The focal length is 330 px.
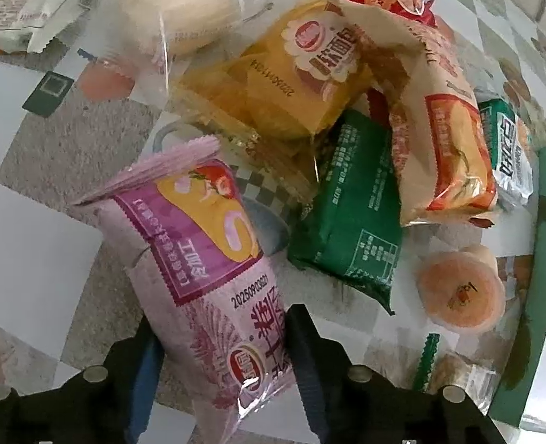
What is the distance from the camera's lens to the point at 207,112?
128mm

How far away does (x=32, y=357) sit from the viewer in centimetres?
10.6

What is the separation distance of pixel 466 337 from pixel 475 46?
9.17 inches

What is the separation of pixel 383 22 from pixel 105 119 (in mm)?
127

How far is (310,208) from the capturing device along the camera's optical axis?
0.428 feet

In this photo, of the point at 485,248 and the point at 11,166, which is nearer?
the point at 11,166

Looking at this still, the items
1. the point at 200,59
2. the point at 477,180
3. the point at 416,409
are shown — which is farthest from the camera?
the point at 200,59

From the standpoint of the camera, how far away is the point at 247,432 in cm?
12.7

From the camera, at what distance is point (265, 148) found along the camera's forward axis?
0.433 feet

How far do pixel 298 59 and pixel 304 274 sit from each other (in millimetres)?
91

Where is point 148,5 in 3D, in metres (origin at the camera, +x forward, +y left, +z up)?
(0.101, 0.045, 0.086)

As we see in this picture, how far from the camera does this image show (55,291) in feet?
0.375

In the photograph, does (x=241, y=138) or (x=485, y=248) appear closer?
(x=241, y=138)

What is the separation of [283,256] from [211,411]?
72mm

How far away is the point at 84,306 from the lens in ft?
0.385

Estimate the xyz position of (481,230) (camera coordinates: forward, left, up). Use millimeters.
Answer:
(181, -135, -4)

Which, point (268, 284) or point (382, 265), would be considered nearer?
point (268, 284)

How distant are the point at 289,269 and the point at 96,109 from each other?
115 mm

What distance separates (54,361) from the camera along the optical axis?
4.29 inches

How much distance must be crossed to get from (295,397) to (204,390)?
0.059 metres

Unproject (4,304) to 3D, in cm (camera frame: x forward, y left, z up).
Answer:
(10.6, 11.7, -3.7)

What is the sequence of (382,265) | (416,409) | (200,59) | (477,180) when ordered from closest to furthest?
1. (416,409)
2. (477,180)
3. (382,265)
4. (200,59)

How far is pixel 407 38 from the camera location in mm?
101
